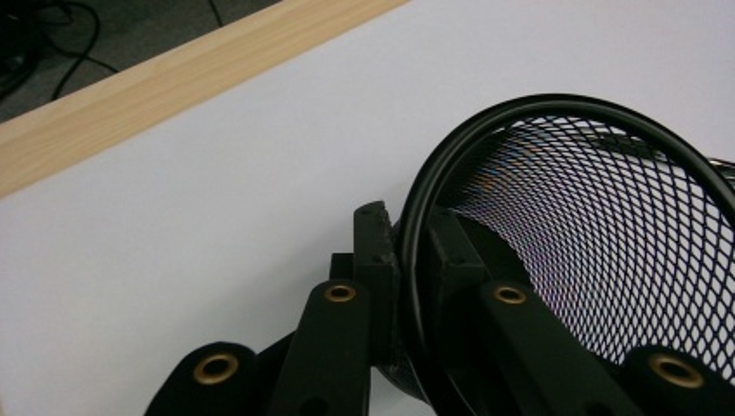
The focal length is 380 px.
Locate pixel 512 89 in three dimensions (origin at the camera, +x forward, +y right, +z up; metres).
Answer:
(0.304, 0.117, 0.096)

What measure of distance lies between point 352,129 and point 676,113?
254 millimetres

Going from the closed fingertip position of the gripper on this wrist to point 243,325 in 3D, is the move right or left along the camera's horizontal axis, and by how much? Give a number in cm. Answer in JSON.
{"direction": "left", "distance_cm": 8.5}

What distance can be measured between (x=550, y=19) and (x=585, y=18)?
1.25 inches

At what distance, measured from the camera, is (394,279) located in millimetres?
83

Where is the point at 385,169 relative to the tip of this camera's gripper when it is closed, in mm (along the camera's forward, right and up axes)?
(159, 3, 36)

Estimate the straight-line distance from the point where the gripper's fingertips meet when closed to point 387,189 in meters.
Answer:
0.15

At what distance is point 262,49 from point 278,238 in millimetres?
195

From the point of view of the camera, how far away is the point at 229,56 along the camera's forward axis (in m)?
0.34

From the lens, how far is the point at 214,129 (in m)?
0.29

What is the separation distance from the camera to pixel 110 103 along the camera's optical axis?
12.61 inches

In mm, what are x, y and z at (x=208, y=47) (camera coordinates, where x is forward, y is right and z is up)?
(347, -147, 149)

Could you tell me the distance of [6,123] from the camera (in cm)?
31.4

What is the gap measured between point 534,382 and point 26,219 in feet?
1.09

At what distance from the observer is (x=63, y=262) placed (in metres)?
0.25

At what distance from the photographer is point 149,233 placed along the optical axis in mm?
254

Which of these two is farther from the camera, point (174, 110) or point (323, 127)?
point (174, 110)

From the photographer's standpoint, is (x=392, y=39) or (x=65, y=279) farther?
(x=392, y=39)

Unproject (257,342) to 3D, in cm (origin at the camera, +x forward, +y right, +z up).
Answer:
(22.4, -6.6, -8.0)

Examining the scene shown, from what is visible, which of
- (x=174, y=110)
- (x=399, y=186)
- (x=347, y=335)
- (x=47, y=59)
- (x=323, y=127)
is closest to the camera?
(x=347, y=335)

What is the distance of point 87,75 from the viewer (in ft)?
4.26

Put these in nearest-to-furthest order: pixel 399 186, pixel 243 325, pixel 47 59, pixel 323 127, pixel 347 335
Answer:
pixel 347 335
pixel 243 325
pixel 399 186
pixel 323 127
pixel 47 59

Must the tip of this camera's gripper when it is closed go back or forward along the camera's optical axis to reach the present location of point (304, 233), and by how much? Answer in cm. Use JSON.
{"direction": "forward", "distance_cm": 13.9}

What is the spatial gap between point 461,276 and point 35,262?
293 millimetres

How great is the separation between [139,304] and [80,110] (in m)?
0.20

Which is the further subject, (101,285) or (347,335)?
(101,285)

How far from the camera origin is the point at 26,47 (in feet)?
4.15
